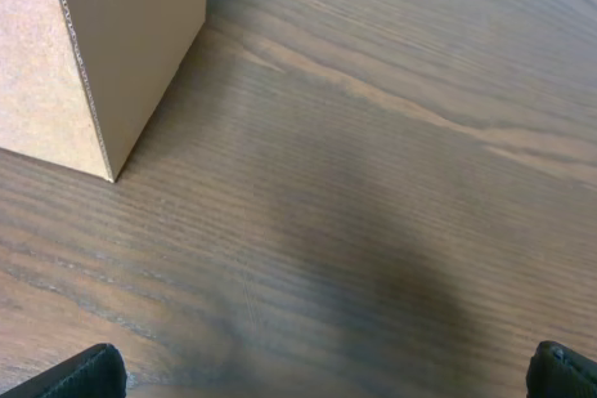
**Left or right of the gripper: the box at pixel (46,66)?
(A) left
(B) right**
A

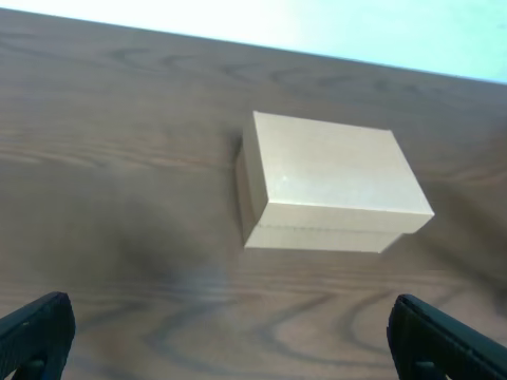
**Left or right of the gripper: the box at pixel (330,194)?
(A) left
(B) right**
B

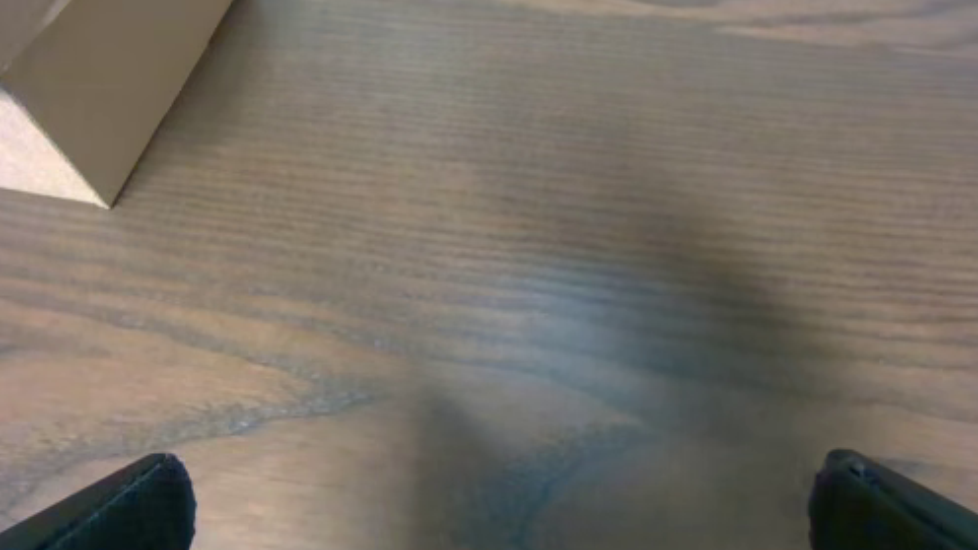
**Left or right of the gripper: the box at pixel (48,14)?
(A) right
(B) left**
B

